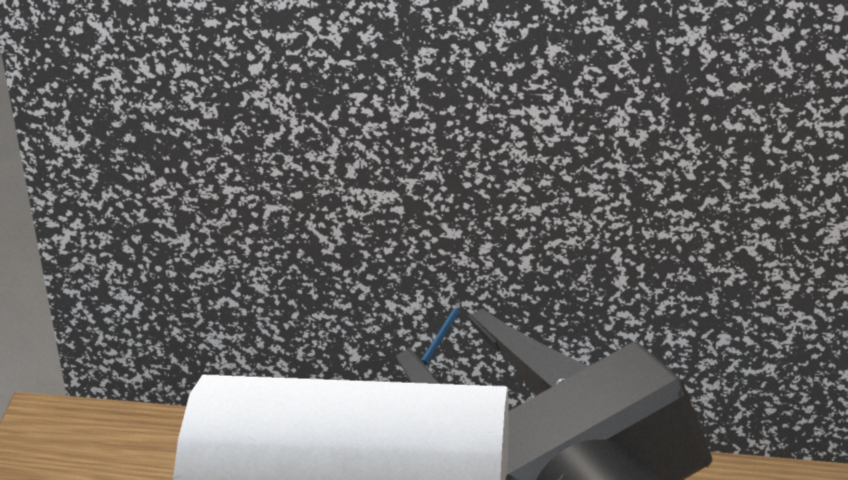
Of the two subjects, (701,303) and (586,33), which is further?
(701,303)

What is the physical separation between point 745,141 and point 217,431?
2.183 ft

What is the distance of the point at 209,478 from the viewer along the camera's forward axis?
0.400m

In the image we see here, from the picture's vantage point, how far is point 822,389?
3.698 feet

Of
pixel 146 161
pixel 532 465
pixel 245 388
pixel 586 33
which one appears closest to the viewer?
pixel 245 388

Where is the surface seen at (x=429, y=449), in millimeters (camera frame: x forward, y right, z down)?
(401, 1, 46)

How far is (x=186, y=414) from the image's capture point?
1.348 feet

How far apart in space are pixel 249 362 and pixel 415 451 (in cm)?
79.2

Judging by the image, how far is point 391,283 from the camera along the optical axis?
1126 millimetres

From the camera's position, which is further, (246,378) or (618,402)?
(618,402)

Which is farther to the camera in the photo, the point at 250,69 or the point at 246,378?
the point at 250,69

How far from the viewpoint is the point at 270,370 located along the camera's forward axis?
1186 millimetres

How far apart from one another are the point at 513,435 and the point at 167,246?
0.547 m

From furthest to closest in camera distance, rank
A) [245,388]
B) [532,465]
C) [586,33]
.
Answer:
[586,33]
[532,465]
[245,388]

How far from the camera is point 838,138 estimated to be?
1.014 metres

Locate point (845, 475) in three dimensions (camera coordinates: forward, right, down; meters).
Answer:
(1.024, 0.237, 0.132)

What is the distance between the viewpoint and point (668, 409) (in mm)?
614

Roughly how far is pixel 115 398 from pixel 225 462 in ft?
2.751

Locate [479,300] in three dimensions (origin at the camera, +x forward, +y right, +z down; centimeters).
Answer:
(112.4, 3.4, 3.7)

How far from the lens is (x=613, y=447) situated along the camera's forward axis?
60.1 cm

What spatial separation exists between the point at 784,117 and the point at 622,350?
0.403 meters

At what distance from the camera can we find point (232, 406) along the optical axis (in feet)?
1.354

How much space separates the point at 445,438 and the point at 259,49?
25.83 inches
